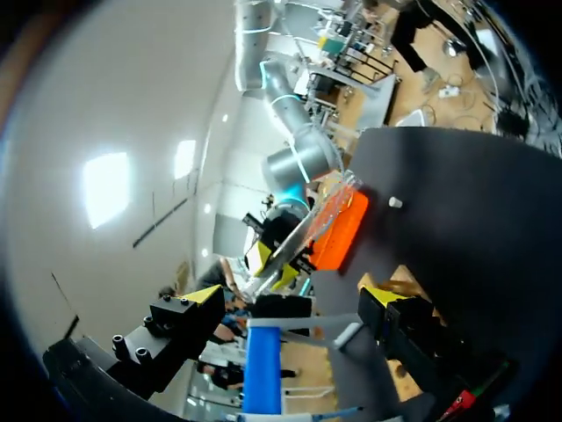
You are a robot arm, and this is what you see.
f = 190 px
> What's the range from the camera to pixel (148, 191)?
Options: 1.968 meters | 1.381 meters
1.968 meters
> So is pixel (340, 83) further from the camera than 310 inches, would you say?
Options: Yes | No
No
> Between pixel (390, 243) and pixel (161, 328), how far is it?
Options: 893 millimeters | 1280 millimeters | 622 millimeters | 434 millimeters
434 millimeters
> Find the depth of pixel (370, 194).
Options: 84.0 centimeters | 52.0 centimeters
52.0 centimeters
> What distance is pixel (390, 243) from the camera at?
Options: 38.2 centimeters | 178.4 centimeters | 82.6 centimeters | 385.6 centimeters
38.2 centimeters
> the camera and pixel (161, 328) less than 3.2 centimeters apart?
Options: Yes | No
No
